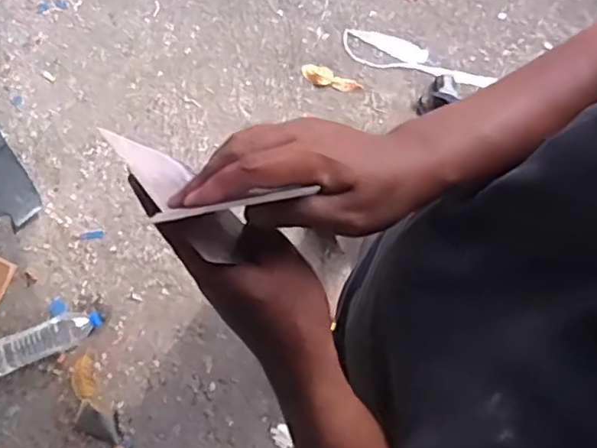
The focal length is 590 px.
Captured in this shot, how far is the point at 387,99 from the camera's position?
5.256 ft

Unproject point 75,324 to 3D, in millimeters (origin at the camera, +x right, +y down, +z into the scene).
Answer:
(-540, 230, 1443)

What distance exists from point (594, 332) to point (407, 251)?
0.18m

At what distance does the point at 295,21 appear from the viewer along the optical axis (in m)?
1.61

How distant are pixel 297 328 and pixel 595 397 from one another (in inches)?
6.68

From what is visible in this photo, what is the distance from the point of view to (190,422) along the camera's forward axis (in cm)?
147.3

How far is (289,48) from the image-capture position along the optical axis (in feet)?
5.28

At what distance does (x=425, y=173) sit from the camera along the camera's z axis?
388 mm

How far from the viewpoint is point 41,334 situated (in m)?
1.44

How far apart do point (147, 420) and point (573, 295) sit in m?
1.34

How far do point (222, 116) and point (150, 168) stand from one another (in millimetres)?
1190

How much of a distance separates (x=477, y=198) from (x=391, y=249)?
0.09 m

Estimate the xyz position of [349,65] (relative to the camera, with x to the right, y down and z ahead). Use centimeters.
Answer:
(13.8, -44.7, 160.9)

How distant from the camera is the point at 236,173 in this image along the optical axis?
344 mm

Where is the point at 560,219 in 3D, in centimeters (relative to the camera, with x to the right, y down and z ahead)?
(12.8, -0.6, 30.8)

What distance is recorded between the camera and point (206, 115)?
1574mm

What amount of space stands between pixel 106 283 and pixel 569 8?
1.47m

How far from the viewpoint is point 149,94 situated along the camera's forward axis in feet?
5.11
